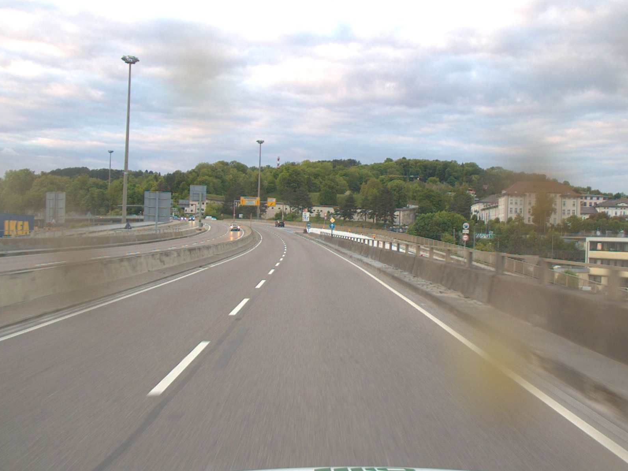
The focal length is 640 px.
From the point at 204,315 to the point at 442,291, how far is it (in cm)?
574

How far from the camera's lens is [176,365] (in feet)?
24.5

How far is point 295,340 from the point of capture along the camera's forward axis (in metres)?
9.25

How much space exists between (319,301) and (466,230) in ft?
156

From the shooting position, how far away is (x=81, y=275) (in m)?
15.4

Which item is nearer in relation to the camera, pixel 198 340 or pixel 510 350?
pixel 510 350

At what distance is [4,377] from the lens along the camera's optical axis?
676 cm

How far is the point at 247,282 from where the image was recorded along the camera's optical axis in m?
19.8

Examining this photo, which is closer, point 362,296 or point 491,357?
point 491,357

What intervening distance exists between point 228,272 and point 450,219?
3977 cm

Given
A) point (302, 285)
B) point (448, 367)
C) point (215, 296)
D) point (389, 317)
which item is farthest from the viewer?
point (302, 285)

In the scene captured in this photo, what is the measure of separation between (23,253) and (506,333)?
1137 inches

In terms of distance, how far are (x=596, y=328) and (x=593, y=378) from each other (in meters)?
1.69

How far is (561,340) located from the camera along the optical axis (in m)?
8.27

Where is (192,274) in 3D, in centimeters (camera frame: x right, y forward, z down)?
(-439, 2324, 135)

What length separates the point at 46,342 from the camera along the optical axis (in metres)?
9.03

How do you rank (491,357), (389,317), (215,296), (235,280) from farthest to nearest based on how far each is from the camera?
1. (235,280)
2. (215,296)
3. (389,317)
4. (491,357)

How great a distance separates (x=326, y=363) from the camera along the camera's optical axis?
7.50m

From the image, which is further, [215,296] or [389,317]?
[215,296]

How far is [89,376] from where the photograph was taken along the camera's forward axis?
22.3 feet

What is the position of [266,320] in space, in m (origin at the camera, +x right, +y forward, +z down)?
(-0.82, 11.11, 1.41)

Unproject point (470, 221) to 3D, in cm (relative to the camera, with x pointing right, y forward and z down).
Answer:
(1479, 5957, -122)

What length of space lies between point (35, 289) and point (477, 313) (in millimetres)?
8558
